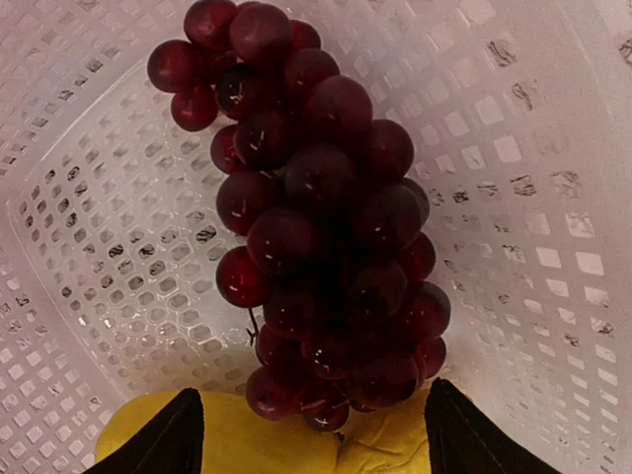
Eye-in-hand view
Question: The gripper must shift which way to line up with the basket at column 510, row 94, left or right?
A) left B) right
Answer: B) right

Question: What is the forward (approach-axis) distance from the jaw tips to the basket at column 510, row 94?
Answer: 0.6 centimeters

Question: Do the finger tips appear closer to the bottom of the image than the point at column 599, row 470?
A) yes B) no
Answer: B) no

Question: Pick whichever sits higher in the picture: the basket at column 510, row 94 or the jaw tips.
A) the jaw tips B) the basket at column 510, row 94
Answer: B) the basket at column 510, row 94

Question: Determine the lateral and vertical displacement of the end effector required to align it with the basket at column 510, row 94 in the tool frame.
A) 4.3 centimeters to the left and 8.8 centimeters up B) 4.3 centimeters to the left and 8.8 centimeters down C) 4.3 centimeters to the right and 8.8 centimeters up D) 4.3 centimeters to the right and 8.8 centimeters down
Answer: C) 4.3 centimeters to the right and 8.8 centimeters up

